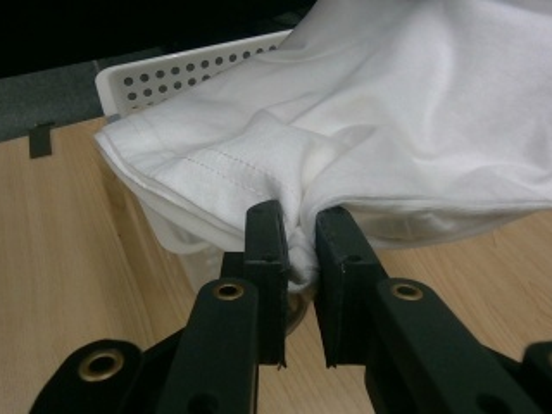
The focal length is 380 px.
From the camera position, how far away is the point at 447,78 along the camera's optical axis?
6.47 inches

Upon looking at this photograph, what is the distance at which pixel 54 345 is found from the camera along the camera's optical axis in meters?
0.255

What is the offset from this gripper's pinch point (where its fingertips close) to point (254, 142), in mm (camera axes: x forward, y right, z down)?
(19, -12, -31)

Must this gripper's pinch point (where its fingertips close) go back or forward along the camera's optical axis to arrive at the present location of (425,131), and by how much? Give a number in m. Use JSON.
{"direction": "forward", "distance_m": 0.037}

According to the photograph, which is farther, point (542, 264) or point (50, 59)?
point (50, 59)

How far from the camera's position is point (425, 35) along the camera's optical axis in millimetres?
173

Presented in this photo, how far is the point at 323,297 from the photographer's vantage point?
0.089m

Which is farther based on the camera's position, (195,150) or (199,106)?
(199,106)

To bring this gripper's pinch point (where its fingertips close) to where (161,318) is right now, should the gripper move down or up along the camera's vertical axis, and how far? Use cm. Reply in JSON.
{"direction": "down", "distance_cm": 7.4}

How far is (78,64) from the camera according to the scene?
148.8 cm

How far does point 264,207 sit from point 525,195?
0.087 m

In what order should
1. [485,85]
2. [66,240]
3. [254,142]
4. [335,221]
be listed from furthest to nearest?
[66,240]
[485,85]
[254,142]
[335,221]

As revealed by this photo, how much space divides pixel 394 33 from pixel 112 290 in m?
0.256

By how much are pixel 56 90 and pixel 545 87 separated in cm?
160.4

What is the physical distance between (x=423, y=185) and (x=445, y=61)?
0.077 m

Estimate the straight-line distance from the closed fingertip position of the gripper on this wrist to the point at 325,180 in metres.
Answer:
0.020

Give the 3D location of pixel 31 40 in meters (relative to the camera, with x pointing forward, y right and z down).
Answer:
(1.199, -0.809, -0.552)

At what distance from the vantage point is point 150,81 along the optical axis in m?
0.348

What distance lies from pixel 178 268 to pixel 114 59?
1.428m

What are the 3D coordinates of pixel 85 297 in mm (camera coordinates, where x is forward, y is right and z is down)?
(278, -145, 69)

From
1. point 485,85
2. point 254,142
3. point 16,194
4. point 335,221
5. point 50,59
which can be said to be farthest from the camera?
point 50,59

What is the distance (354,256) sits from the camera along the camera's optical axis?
81 mm

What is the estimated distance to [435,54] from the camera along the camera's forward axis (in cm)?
16.9

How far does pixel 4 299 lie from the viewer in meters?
0.272

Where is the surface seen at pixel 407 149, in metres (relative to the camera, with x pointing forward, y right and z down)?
(0.143, 0.049, -0.022)

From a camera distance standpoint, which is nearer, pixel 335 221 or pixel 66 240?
pixel 335 221
